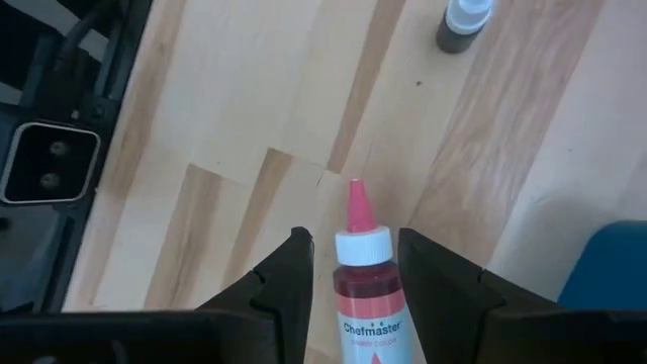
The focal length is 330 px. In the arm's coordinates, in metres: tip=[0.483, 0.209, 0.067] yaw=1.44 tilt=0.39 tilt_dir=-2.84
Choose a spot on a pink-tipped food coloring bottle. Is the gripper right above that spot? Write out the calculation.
Pink-tipped food coloring bottle: pixel (366, 288)
Going straight down, the gripper lands at: (363, 223)
Offset right in the image: about 0.002 m
Offset up in the image: about -0.025 m
Image right, in the arm's axes = (cos(yaw), sin(yaw)) = (cos(1.44), sin(1.44)) = (0.130, 0.991)
Image up, in the arm's axes = (-sin(yaw), cos(yaw)) = (-0.991, 0.130)
Move = offset right * image right + offset up * image up = 0.002 * (0.130, 0.991) + (-0.025) * (-0.991, 0.130) = (0.025, -0.001) m
Goal = tip + move = (0.483, 0.209) + (0.025, -0.001) = (0.508, 0.208) m
Distance to move = sqrt(0.025^2 + (-0.001)^2) = 0.025 m
Lined up (within 0.02 m)? 0.025 >= 0.02, so no
